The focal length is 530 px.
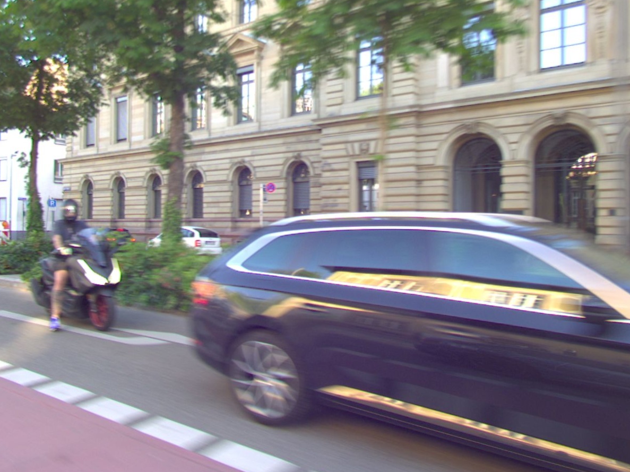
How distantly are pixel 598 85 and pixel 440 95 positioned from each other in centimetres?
514

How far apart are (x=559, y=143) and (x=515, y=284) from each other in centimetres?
1572

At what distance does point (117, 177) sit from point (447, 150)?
2094cm

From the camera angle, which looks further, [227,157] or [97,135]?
[97,135]

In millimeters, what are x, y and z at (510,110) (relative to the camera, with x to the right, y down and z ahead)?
(6524, -4098, 17820)

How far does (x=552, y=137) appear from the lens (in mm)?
20046

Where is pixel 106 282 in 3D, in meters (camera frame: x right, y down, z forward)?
(-2.74, 0.60, 6.90)

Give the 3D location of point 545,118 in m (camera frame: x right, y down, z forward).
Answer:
(7.39, -3.69, 17.19)

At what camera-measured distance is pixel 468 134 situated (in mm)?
18938

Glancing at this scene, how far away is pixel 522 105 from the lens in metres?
17.6

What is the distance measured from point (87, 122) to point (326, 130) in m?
9.39

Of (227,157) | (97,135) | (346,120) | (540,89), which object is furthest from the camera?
(97,135)

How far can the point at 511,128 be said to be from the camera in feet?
58.4

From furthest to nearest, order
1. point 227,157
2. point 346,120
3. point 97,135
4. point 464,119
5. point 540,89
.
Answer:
point 97,135 > point 227,157 > point 346,120 > point 464,119 > point 540,89

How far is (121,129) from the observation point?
1262 inches

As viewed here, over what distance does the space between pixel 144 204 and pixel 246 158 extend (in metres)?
8.29

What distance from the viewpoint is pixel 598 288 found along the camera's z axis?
2.68 metres

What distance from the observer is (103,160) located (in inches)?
1280

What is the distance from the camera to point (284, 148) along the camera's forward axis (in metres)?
24.1

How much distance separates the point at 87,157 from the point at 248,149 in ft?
44.9

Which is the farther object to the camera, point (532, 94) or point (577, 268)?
point (532, 94)

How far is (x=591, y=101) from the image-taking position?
648 inches

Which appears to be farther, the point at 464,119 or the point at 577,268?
the point at 464,119
